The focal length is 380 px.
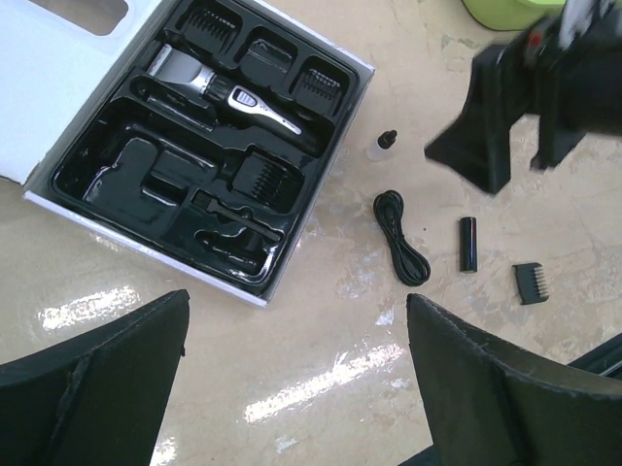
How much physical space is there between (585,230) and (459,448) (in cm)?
54.5

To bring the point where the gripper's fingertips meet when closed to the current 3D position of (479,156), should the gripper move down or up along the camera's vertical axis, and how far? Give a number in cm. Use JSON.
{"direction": "up", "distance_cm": 8.1}

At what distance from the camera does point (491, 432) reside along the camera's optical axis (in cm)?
7.8

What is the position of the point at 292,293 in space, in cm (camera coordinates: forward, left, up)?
(38.7, 2.6, -5.9)

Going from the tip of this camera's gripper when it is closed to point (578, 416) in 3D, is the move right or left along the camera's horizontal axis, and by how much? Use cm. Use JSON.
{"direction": "right", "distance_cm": 4.5}

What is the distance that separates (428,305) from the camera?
0.410 feet

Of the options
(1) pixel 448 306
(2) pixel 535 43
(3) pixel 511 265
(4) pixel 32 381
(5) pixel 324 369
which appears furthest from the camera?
(3) pixel 511 265

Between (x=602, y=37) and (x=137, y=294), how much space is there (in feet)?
1.269

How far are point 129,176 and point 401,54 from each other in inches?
14.39

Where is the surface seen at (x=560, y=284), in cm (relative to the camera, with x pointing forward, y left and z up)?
(48.8, -31.6, -6.4)

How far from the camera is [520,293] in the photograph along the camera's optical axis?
0.463 metres

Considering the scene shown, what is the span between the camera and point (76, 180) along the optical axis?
0.321 metres

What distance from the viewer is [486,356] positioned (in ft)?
0.277

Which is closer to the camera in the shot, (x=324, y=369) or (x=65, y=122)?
(x=65, y=122)

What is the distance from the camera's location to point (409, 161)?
0.461 metres

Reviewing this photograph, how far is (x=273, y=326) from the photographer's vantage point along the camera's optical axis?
1.232ft

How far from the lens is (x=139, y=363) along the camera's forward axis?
4.13 inches

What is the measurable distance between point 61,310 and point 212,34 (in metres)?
0.292

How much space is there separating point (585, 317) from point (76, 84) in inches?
24.54

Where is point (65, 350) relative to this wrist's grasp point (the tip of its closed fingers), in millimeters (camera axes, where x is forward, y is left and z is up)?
(-63, 49, -2)

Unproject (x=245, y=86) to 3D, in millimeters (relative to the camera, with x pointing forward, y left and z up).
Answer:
(368, 70, 145)

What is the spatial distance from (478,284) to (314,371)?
0.735 ft

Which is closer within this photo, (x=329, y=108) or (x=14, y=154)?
(x=14, y=154)

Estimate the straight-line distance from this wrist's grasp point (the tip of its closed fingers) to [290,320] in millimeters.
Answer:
242

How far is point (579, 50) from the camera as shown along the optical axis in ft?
0.682

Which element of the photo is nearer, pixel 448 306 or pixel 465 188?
pixel 448 306

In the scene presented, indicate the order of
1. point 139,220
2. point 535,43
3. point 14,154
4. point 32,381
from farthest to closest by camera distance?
point 139,220
point 14,154
point 535,43
point 32,381
